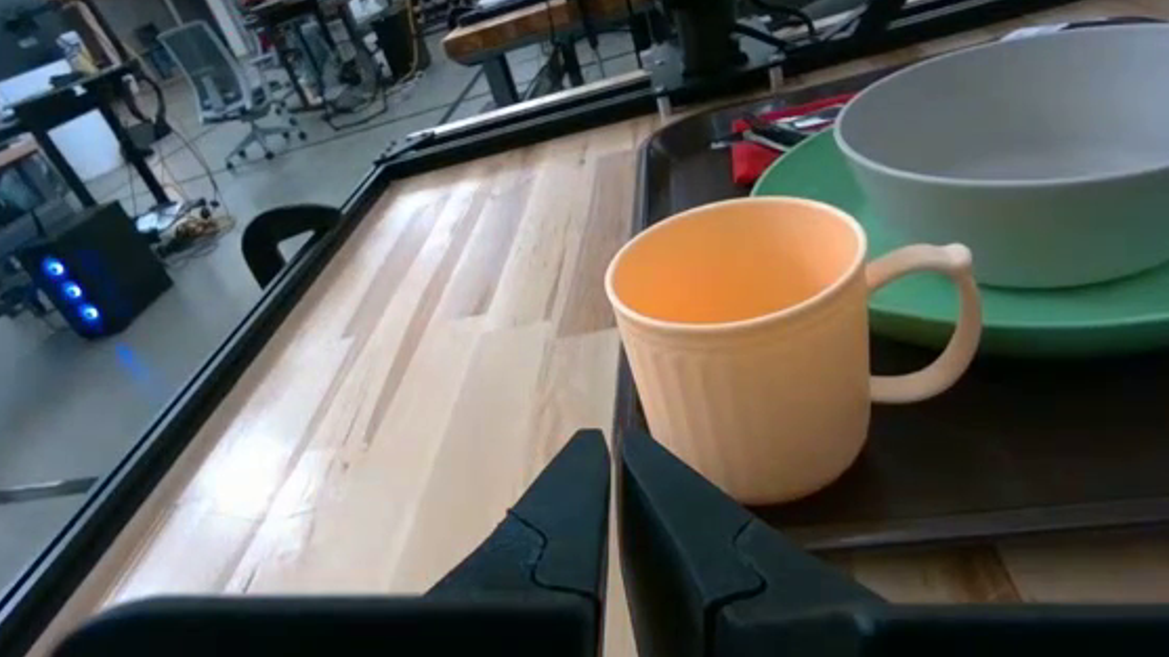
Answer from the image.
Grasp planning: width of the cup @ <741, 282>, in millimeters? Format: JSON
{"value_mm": 117}
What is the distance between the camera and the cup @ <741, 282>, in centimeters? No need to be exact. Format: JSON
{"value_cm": 27}
